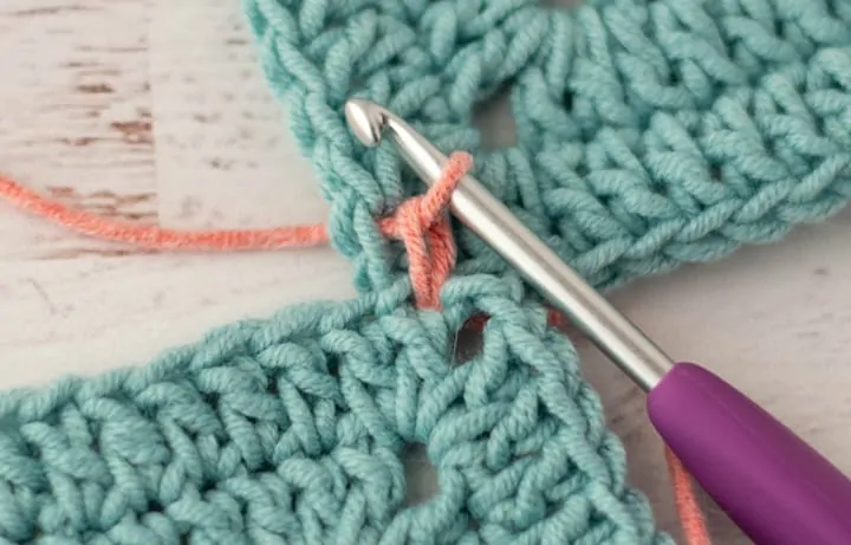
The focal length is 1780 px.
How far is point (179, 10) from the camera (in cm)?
24.2
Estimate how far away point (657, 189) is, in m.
0.232
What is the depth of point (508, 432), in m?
0.216
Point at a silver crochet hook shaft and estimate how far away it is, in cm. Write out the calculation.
Location: (520, 247)
Edges: (355, 98), (662, 375)
Apparent span = √((662 - 355)² + (375 - 98)²) = 413 px
True span ≈ 5.1 cm
Distance from the camera = focal length × true span / apparent span = 1780 × 5.1 / 413 = 22.0 cm
